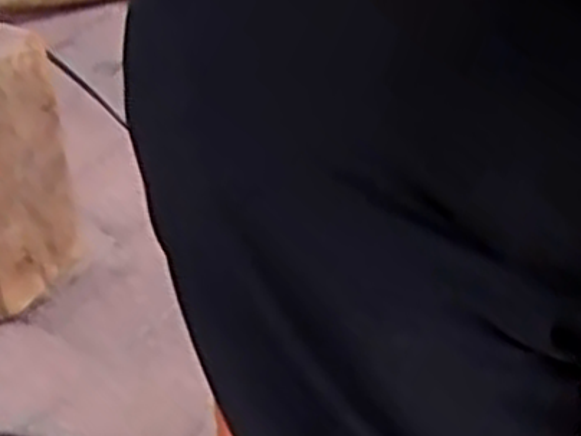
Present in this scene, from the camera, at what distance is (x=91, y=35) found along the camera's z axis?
1.175 m

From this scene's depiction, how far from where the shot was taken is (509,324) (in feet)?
1.026

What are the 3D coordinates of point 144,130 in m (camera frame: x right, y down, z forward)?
(-0.041, -0.025, 0.307)

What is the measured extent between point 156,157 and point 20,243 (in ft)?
1.817

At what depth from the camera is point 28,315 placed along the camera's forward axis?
2.852ft

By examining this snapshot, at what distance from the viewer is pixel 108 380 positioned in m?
0.794

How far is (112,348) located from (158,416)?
7.4 centimetres

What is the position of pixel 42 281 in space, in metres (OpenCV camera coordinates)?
(-0.199, 0.051, 0.873)

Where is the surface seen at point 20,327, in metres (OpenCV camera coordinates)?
(-0.211, 0.086, 0.850)

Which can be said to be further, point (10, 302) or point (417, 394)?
point (10, 302)

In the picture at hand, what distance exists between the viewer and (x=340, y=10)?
0.328 meters

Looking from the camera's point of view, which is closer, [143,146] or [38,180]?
[143,146]

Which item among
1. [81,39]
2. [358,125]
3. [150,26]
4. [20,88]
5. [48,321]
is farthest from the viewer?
[81,39]

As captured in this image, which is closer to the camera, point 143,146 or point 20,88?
point 143,146

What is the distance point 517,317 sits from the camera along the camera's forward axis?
31.2 centimetres

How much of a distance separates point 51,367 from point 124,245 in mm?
135

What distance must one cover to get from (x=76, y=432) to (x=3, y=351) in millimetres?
108

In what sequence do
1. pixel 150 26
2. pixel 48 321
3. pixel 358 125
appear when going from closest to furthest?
1. pixel 150 26
2. pixel 358 125
3. pixel 48 321

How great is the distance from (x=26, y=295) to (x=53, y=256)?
4.1cm

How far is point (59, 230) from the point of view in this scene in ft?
2.890

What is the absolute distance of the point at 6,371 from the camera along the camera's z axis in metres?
0.803

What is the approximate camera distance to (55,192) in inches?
33.94

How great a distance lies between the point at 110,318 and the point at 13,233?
0.099 metres
